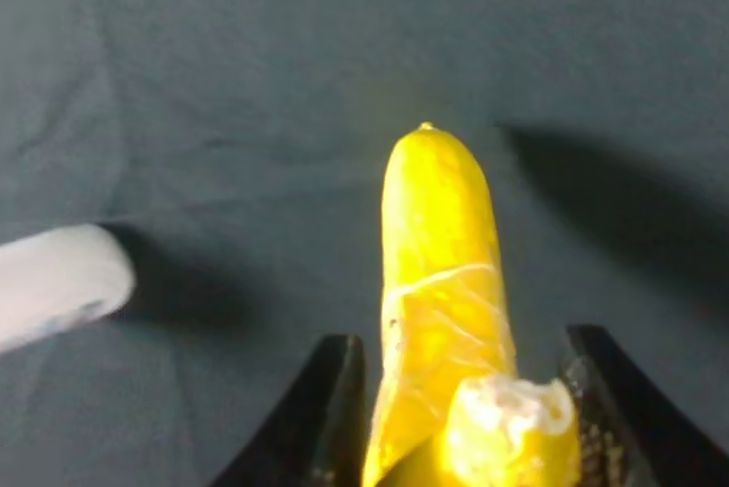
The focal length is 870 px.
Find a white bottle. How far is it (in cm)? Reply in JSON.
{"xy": [37, 286], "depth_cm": 31.5}
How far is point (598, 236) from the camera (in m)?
0.287
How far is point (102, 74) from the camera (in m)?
0.364
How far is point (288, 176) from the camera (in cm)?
33.2
